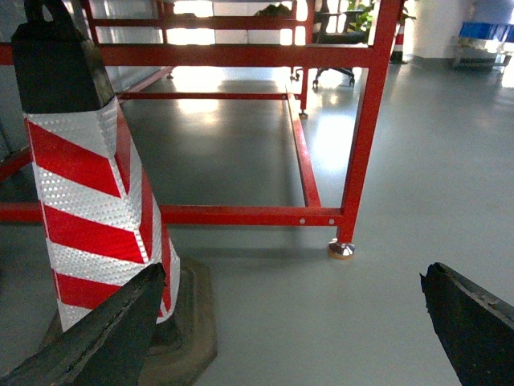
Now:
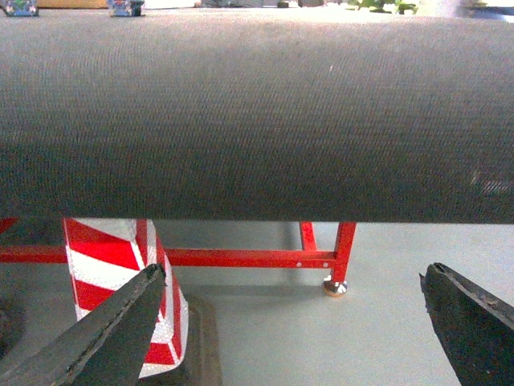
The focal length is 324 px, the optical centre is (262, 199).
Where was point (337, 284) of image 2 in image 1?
[344, 245]
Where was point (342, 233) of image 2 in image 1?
[349, 187]
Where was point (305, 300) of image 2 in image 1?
[308, 262]
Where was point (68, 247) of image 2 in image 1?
[36, 160]
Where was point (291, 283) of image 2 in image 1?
[294, 245]
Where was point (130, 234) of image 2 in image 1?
[110, 152]
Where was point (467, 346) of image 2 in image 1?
on the gripper
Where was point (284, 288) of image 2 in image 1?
[286, 251]
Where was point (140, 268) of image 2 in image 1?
[122, 196]
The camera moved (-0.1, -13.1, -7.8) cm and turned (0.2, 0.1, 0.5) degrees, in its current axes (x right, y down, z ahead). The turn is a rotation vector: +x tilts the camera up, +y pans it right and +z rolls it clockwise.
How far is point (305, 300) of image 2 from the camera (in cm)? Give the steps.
In image 1: (308, 262)
Lens distortion: small
Corrected for the turn = (308, 262) rotated by (-0.2, -0.1, -0.5) degrees = (308, 263)
Shift in y = 263 - 300 = -37 px
Pixels from centre = 263 - 199 = 64 px
Depth = (focal length * move down - pixels from centre * move ahead) / shift = (324 * (-13.1) - 64 * (-7.8)) / (-37) = (-4244.4 - (-499.2)) / (-37) = -3745.2 / (-37) = 101.2 cm
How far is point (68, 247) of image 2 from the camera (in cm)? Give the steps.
In image 1: (36, 160)
Lens distortion: small
Corrected for the turn = (36, 160) rotated by (-0.2, -0.1, -0.5) degrees = (35, 163)
Shift in y = 163 - 247 = -84 px
Pixels from centre = 163 - 199 = -36 px
Depth = (focal length * move down - pixels from centre * move ahead) / shift = (324 * (-13.1) - (-36) * (-7.8)) / (-84) = (-4244.4 - 280.8) / (-84) = -4525.2 / (-84) = 53.9 cm
